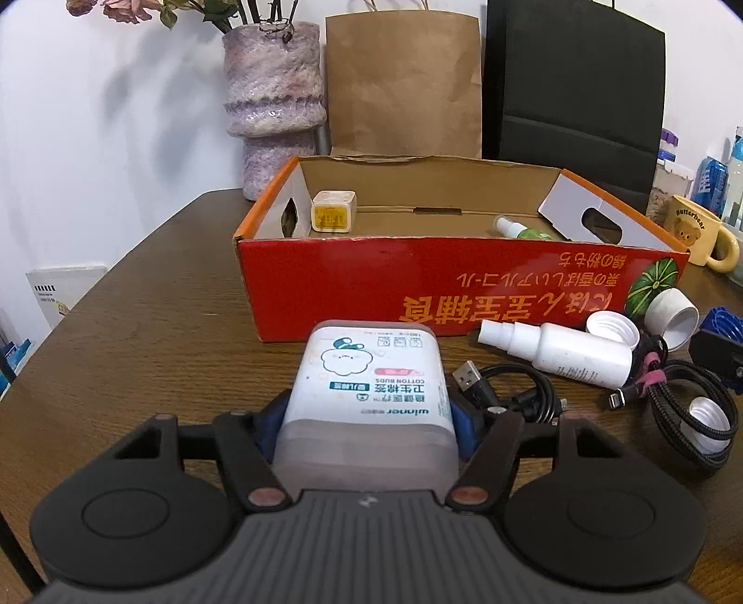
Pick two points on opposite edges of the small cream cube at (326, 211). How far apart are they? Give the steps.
Actual size ≈ 4.4 cm
Opposite edges: (310, 211), (355, 211)
Size in the image = 355 − 310 = 45 px
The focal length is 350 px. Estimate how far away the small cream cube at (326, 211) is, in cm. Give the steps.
Distance from the camera = focal length × actual size ÷ size in the image = 350 × 4.4 ÷ 45 = 34.2 cm
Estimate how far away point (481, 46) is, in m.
0.37
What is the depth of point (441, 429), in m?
0.11
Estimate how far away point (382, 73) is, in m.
0.37
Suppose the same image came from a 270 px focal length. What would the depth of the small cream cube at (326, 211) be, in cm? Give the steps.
Distance from the camera = focal length × actual size ÷ size in the image = 270 × 4.4 ÷ 45 = 26.4 cm
